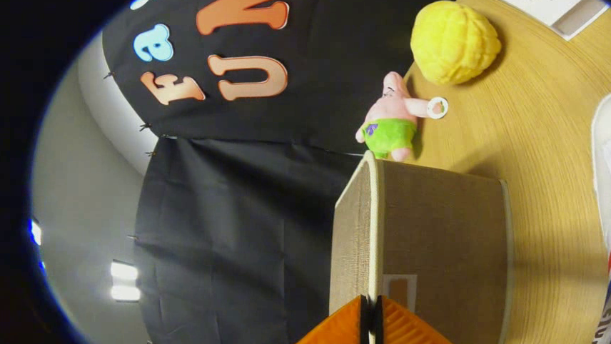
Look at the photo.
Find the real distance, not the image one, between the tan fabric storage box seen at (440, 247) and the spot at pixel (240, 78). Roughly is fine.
About 36 inches, straight-line.
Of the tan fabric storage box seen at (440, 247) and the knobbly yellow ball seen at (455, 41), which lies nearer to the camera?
That's the tan fabric storage box.
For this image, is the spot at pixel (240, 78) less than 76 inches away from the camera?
Yes.
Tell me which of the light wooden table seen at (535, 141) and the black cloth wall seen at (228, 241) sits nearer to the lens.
That's the light wooden table.
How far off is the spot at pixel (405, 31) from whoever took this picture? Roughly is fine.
Its depth is about 20 inches.
